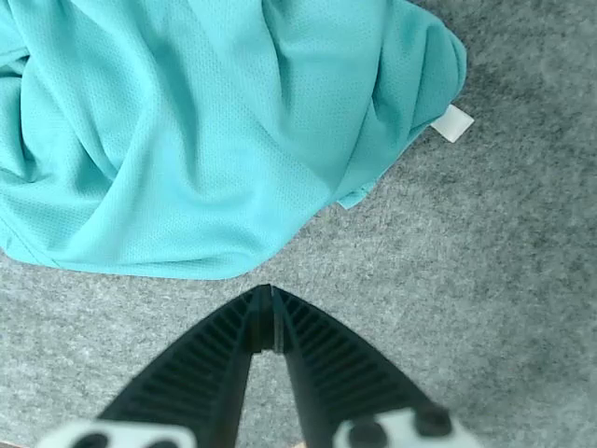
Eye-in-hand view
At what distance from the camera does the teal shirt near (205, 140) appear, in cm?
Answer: approx. 17.0 cm
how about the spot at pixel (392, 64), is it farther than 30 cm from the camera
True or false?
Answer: false
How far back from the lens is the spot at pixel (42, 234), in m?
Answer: approx. 0.186 m
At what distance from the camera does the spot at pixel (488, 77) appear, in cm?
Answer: approx. 18.0 cm
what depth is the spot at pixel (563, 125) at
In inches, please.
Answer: approx. 7.4 in
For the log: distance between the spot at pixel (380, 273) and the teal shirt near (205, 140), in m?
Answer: approx. 0.108 m
